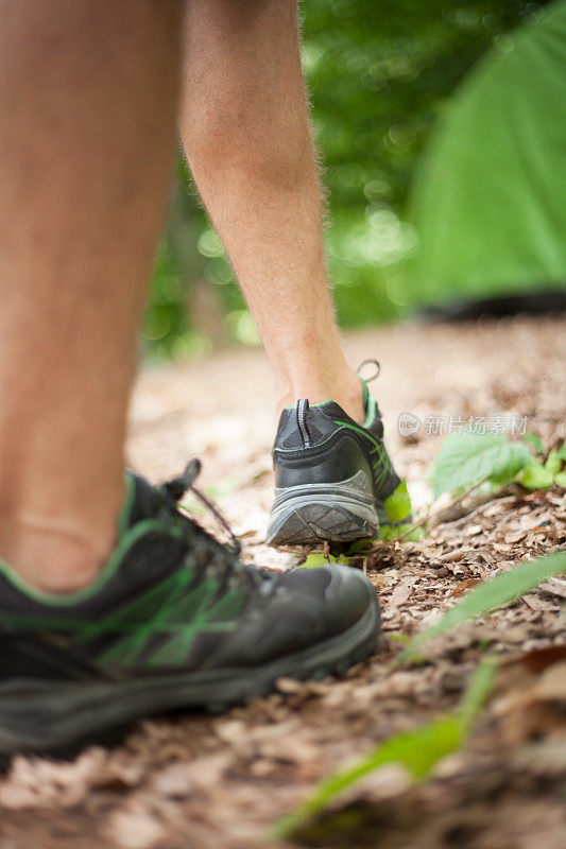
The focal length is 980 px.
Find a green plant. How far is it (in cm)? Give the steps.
Position in the image: (402, 750)
Opposite edges: (275, 833), (492, 682)
Span in the image = sqrt((492 - 275)^2 + (833 - 682)^2) = 264 px
True span ≈ 11.5 cm
Depth = focal length * true span / span in the image = 980 * 11.5 / 264 = 42.7 cm
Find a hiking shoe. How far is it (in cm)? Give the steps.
Position in the image: (328, 474)
Opposite edges: (311, 544), (366, 360)
Span in the image = sqrt((366 - 311)^2 + (544 - 360)^2) = 192 px
True span ≈ 13.9 cm
Depth = focal length * true span / span in the image = 980 * 13.9 / 192 = 70.9 cm
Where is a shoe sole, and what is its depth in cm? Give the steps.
Position in the image: (324, 514)
Opposite edges: (269, 523), (374, 505)
Span in the image = sqrt((374 - 269)^2 + (523 - 505)^2) = 107 px
True span ≈ 7.5 cm
Depth = focal length * true span / span in the image = 980 * 7.5 / 107 = 68.7 cm
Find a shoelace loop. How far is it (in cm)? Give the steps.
Position in the image: (187, 485)
Opposite edges: (178, 475), (241, 549)
Span in the image = sqrt((241 - 178)^2 + (549 - 475)^2) = 97 px
True span ≈ 5.6 cm
Depth = focal length * true span / span in the image = 980 * 5.6 / 97 = 56.6 cm
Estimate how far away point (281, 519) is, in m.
0.69
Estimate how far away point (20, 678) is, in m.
0.50
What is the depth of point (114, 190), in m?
0.48
